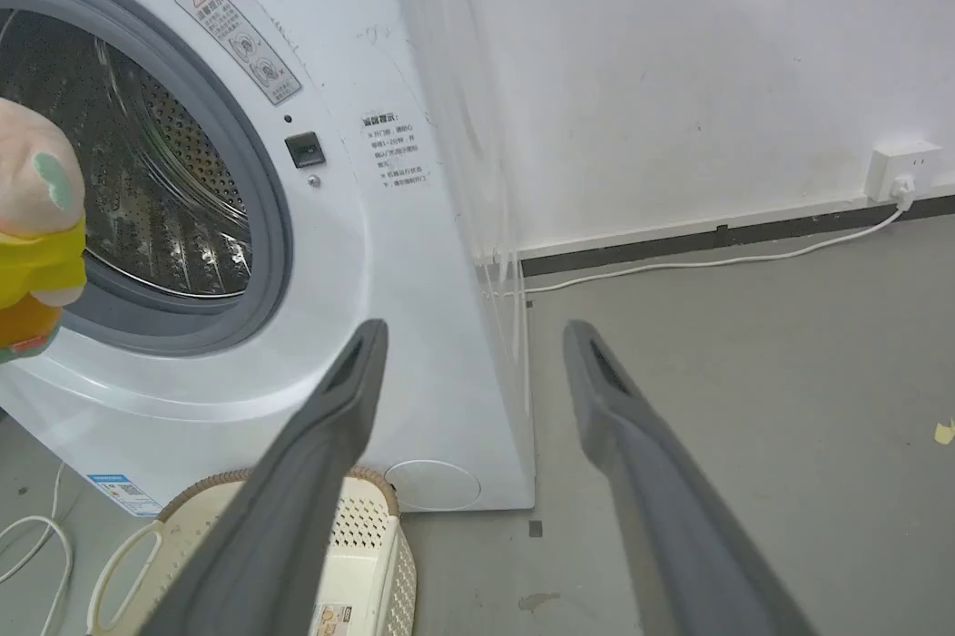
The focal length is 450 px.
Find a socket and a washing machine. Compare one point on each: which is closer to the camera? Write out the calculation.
Socket: pixel (911, 158), depth ≈ 72.9 cm
Washing machine: pixel (273, 110), depth ≈ 29.4 cm
Depths: 29.4 < 72.9
Answer: washing machine
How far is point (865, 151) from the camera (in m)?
0.75
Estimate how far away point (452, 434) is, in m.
0.46
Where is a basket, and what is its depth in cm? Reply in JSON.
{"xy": [382, 602], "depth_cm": 38.3}
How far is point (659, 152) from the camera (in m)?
0.78
